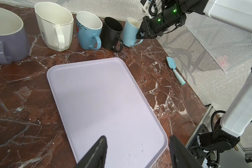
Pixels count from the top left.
The distance from the gripper fingertips to the black mug @ <110, 33> is what, in mm? ~404 mm.
